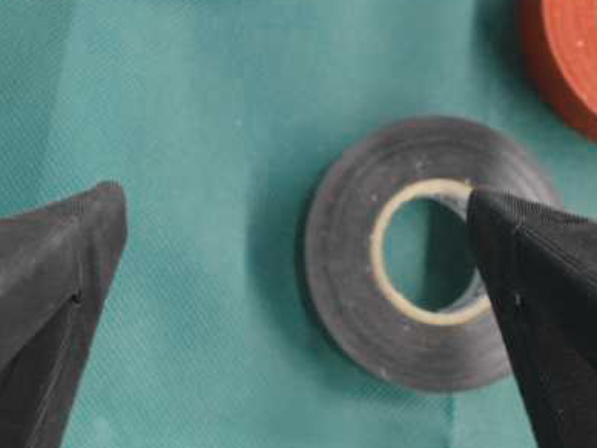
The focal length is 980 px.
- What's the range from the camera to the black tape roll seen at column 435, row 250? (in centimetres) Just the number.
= 26.6
